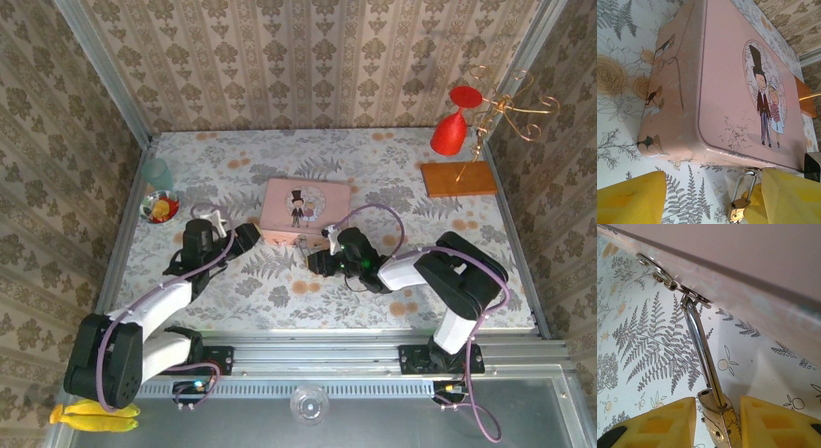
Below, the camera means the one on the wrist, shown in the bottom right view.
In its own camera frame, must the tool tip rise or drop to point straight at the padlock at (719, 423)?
down
